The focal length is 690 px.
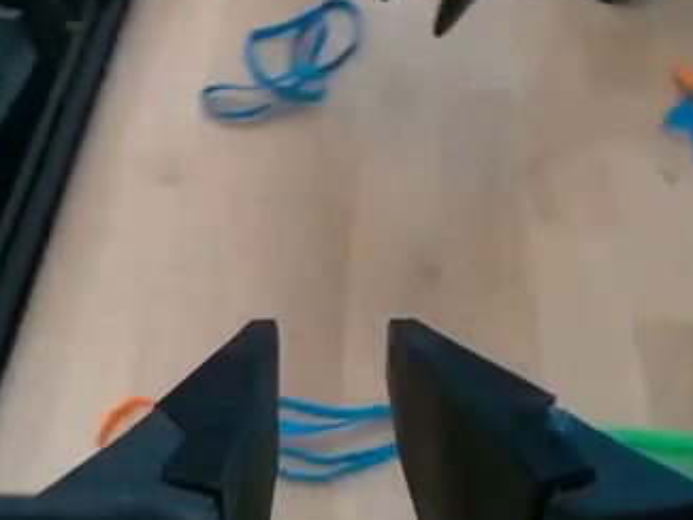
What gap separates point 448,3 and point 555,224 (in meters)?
0.13

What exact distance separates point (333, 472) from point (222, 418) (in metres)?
0.24

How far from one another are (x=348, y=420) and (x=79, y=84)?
24.9 cm

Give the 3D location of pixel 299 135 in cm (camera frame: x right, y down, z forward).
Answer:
(-2.8, -7.3, 40.0)

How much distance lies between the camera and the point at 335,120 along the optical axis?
0.41 metres

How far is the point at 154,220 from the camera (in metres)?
0.36

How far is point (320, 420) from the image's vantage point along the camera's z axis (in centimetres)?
31.2

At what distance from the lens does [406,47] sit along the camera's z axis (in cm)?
44.3

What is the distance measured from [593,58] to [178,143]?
0.873ft

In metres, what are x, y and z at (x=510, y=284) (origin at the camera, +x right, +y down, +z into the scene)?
(0.082, 0.012, 0.359)

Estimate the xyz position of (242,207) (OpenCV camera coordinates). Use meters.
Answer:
(-0.057, -0.028, 0.370)

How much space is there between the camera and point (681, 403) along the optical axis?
332 mm

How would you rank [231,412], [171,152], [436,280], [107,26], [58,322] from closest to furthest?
[231,412], [58,322], [436,280], [171,152], [107,26]

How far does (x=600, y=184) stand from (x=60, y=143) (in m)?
0.30

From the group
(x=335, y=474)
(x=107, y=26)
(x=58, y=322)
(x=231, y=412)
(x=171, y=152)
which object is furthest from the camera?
(x=107, y=26)

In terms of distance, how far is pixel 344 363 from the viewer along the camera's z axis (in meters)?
0.33

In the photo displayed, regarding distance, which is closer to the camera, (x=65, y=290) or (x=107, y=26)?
(x=65, y=290)

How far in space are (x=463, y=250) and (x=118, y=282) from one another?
17.8cm

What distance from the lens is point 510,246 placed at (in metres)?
0.37

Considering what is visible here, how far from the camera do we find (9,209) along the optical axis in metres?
0.34

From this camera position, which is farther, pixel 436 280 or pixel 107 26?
pixel 107 26

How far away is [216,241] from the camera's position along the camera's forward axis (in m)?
0.36

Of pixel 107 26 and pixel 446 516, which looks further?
pixel 107 26
